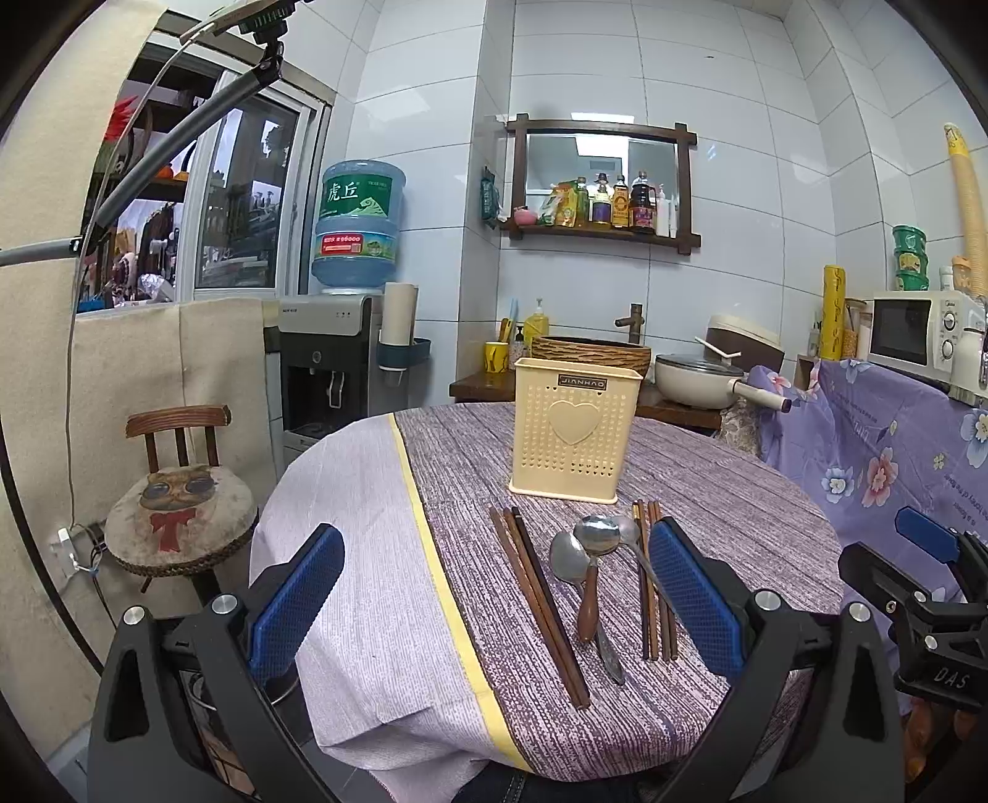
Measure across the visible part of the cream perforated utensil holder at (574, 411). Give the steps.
True size ≈ 12.8 cm
Edges: (515, 425), (628, 437)
Size in pixels = √((628 - 515)² + (437 - 425)²) = 114 px
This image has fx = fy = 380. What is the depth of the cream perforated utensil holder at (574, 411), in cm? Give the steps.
Depth = focal length · true size / size in pixels = 380 · 12.8 / 114 = 42.7 cm
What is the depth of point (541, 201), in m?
1.329
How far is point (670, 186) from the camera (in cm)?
116.7
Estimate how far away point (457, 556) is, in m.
0.317
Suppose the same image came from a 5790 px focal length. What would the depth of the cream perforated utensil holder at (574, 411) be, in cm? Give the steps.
Depth = focal length · true size / size in pixels = 5790 · 12.8 / 114 = 650.1 cm
